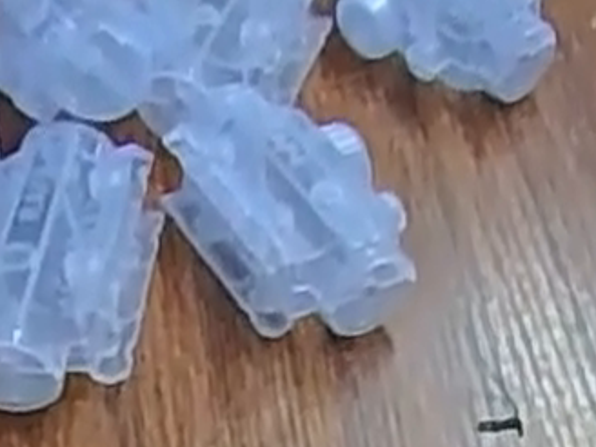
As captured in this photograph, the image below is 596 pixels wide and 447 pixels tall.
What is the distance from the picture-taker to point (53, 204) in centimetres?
31.6

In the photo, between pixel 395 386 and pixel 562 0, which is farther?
pixel 562 0

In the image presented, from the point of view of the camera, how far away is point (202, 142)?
33.2 cm

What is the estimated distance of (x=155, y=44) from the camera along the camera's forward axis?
13.73 inches

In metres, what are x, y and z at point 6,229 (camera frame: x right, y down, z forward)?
(-0.064, 0.001, 0.316)

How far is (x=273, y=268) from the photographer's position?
0.315m

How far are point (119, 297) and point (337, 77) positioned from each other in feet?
0.349

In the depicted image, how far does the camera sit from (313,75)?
0.382m

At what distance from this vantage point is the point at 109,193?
12.70 inches

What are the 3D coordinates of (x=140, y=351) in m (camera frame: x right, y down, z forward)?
(-0.036, 0.029, 0.322)

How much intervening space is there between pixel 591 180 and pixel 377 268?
80 mm

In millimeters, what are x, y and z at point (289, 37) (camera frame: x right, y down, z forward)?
(-2, -49, 372)

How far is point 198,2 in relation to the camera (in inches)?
14.20

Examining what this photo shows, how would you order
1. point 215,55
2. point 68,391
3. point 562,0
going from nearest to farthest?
point 68,391, point 215,55, point 562,0

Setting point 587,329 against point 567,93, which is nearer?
point 587,329

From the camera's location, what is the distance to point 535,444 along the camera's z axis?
31.2cm

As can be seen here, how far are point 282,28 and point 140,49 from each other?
1.60 inches

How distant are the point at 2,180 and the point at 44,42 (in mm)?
38

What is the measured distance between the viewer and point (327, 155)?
34.0 cm

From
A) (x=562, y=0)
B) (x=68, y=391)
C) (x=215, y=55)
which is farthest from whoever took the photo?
(x=562, y=0)

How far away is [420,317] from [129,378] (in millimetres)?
70

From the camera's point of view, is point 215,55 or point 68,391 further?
point 215,55
